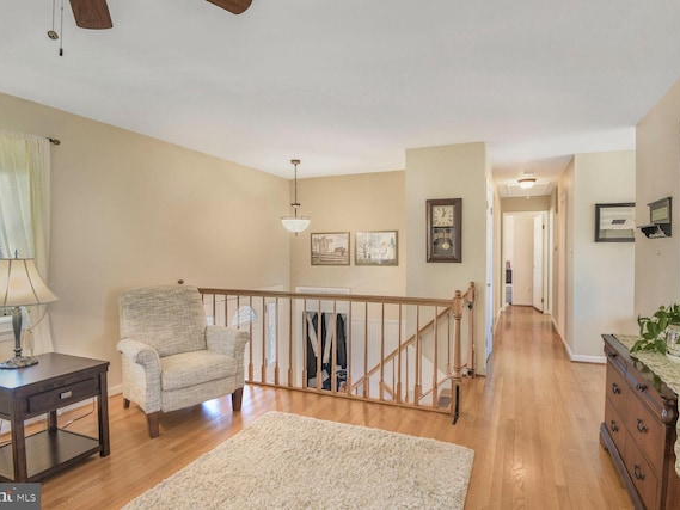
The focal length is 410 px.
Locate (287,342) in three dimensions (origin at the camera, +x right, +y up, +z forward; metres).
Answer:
(-0.82, -1.36, 6.36)

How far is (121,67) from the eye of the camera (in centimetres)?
253

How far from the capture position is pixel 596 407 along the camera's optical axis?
3.42 metres

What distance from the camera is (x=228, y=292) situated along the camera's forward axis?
404 centimetres

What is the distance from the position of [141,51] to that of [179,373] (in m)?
2.11

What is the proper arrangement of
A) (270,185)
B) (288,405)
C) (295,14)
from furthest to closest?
(270,185) > (288,405) > (295,14)

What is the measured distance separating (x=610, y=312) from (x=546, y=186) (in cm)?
303

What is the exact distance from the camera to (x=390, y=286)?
604 cm

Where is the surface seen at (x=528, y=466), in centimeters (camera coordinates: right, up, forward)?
(116, -130, 249)

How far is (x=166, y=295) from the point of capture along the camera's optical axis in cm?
359

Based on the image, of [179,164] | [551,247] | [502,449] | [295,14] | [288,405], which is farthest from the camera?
[551,247]

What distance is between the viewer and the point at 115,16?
1.95m

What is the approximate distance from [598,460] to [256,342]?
4192mm

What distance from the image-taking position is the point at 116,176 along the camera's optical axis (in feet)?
12.3

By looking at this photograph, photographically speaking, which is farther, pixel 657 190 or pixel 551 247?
pixel 551 247

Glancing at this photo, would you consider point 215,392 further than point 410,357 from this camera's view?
No

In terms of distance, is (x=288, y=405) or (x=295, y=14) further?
(x=288, y=405)

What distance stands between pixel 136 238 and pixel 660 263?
14.5ft

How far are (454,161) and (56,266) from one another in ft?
12.8

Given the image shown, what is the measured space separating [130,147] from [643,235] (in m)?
4.60

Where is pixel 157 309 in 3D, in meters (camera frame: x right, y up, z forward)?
(-1.56, -0.47, 3.47)

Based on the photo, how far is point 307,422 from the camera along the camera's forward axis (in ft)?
10.0

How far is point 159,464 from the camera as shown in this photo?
252 cm
